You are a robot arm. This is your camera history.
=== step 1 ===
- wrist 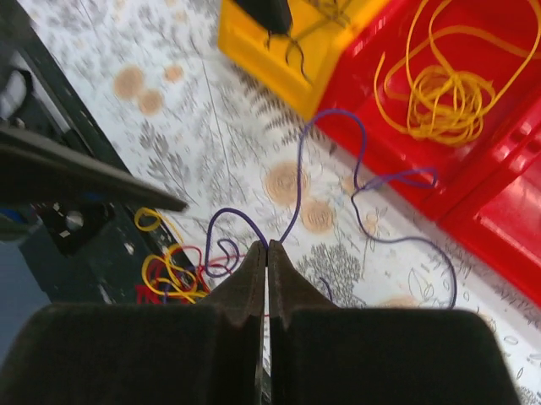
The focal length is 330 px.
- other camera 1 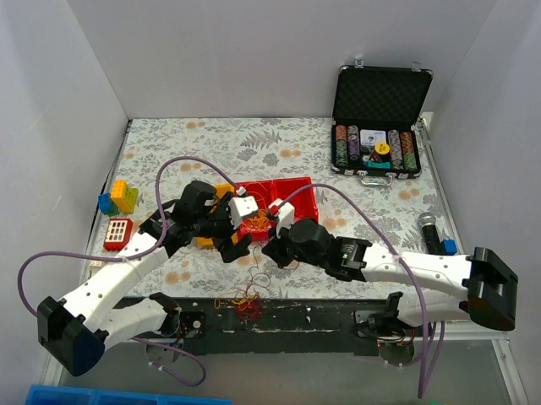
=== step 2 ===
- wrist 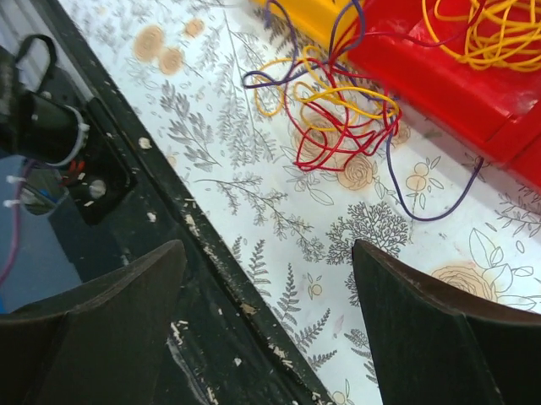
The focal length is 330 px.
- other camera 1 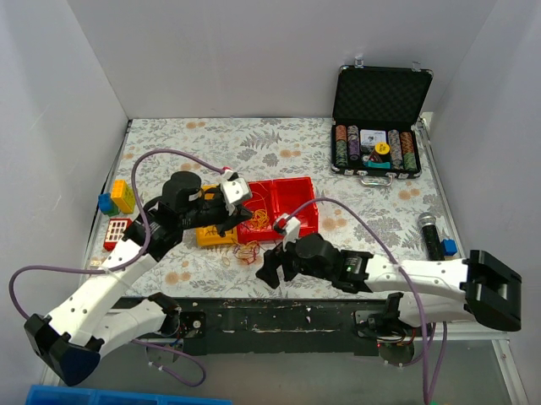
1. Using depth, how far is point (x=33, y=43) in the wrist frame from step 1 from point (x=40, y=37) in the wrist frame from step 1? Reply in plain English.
Straight-line distance, point (x=33, y=43) in the wrist frame from step 1 to point (x=40, y=37) in the wrist frame from step 1: 1 centimeter.
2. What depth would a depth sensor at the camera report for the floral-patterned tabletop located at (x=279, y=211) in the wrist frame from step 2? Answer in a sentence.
The picture puts the floral-patterned tabletop located at (x=279, y=211) in the wrist frame from step 2 at a depth of 26 centimeters.
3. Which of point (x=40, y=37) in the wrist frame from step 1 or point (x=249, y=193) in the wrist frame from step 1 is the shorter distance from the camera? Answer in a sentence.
Checking point (x=40, y=37) in the wrist frame from step 1 against point (x=249, y=193) in the wrist frame from step 1, the one with less depth is point (x=249, y=193) in the wrist frame from step 1.
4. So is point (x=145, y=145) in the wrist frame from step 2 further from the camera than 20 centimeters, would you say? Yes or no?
yes
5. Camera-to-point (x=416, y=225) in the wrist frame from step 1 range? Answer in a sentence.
Along the camera's viewing axis, point (x=416, y=225) in the wrist frame from step 1 is 26 centimeters out.
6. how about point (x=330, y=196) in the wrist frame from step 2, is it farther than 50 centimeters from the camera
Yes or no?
no
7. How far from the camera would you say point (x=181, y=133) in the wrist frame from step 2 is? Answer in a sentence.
The picture puts point (x=181, y=133) in the wrist frame from step 2 at a depth of 31 centimeters.
